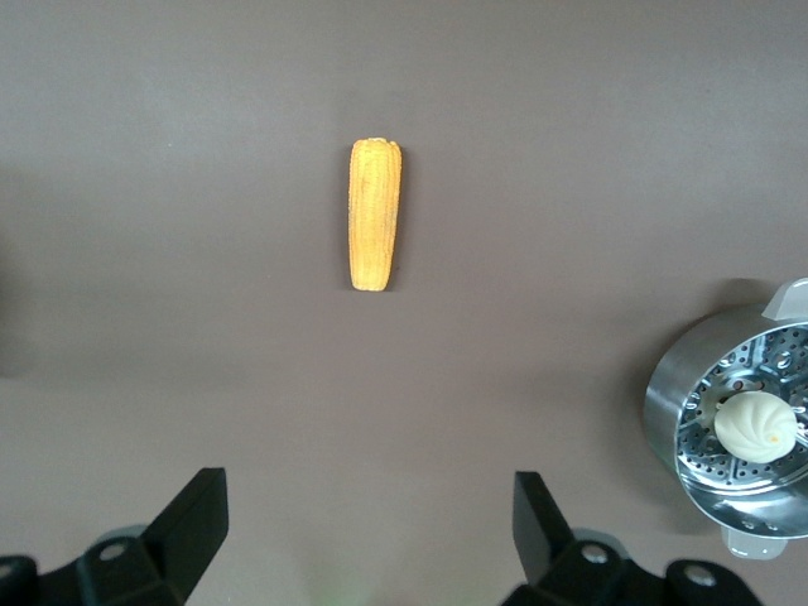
Is the corn at (374, 183) to the gripper's left or to its right? Tell me briefly. Answer: Hmm, left.
How much more must the gripper move forward for its fingers to be level with the corn at (374, 183)? Tell me briefly. Answer: Still 33.6 cm.
In the image seen by the wrist camera, must the arm shift upward or downward to aim at the corn at (374, 183)? Answer in a sentence. Answer: Head up to aim at the corn at (374, 183).
